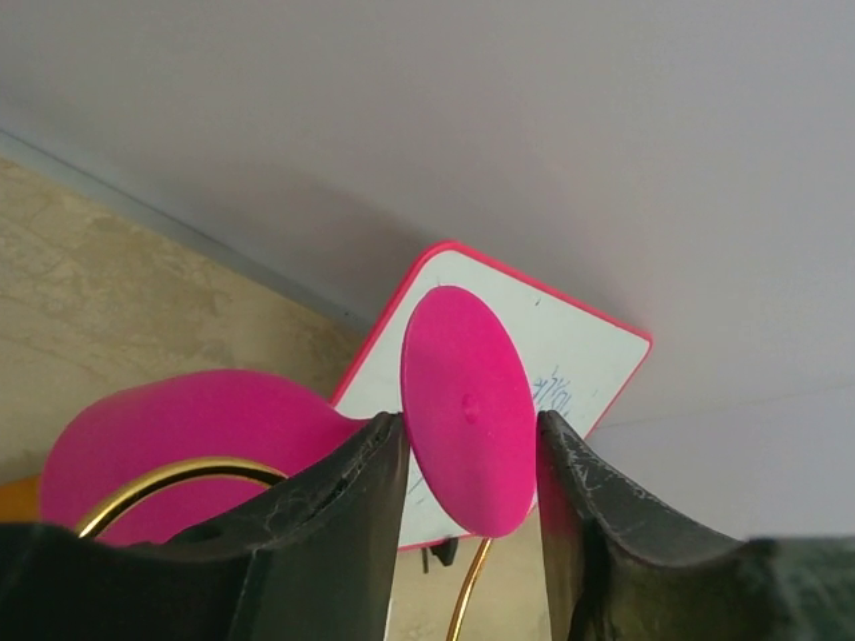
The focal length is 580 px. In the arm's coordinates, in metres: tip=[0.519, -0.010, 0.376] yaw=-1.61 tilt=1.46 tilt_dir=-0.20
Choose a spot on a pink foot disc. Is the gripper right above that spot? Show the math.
Pink foot disc: at (468, 401)
Where the gripper would land: (445, 429)
Gap right in the image ≈ 0.009 m
Gap up in the image ≈ 0.011 m
Image right, in the arm's axes = (cos(yaw), sin(yaw)) = (cos(-1.61), sin(-1.61)) = (-0.039, -0.999)
Image up, in the arm's axes = (-sin(yaw), cos(yaw)) = (0.999, -0.039)
Move = gap right × image right + gap up × image up = 0.009 × (-0.039, -0.999) + 0.011 × (0.999, -0.039) = (0.011, -0.009) m
Goal = tip + move = (0.519, -0.010) + (0.011, -0.009) = (0.530, -0.019) m
Distance to move = √(0.011² + (-0.009)²) = 0.014 m
Lined up (within 0.02 m)? 0.014 < 0.02, so yes
